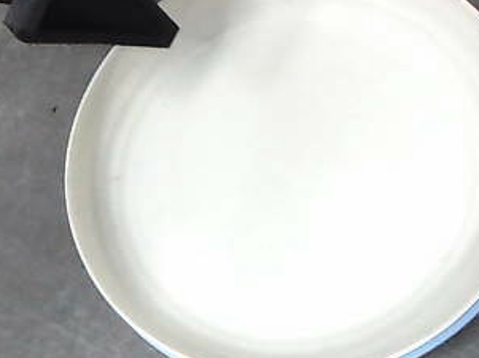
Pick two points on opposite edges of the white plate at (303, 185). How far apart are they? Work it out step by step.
Real size ~ 20.5 cm
Edges: (142, 334), (470, 5)
Size in the image = sqrt((470 - 142)**2 + (334 - 5)**2) = 465 px
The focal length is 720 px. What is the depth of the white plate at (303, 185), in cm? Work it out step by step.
Distance = focal length * real size / size in the image = 720 * 20.5 / 465 = 31.7 cm
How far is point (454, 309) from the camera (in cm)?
28.7
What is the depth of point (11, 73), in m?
0.42
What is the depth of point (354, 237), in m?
0.32
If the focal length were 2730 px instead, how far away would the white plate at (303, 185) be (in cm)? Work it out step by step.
Distance = focal length * real size / size in the image = 2730 * 20.5 / 465 = 120.4 cm
